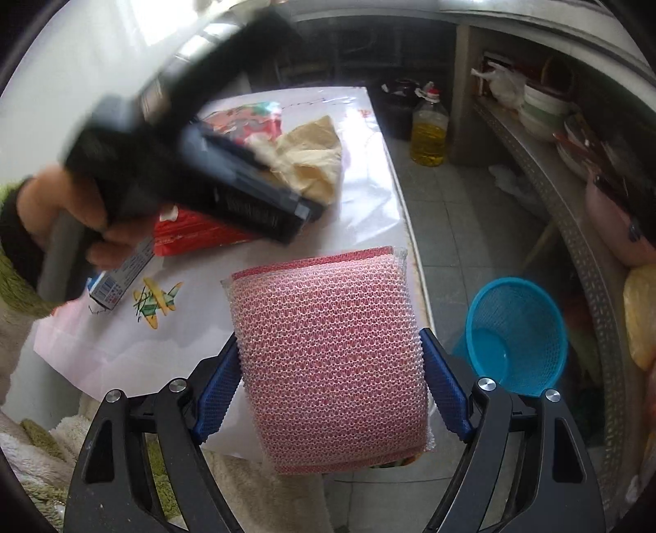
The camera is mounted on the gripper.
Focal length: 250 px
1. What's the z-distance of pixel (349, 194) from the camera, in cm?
22.8 cm
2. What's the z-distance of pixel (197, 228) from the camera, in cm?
20.1 cm
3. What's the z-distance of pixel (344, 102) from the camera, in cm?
39.8 cm
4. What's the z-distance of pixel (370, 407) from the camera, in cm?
9.0 cm
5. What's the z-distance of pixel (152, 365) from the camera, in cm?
15.0 cm
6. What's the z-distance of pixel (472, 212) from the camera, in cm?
81.5 cm
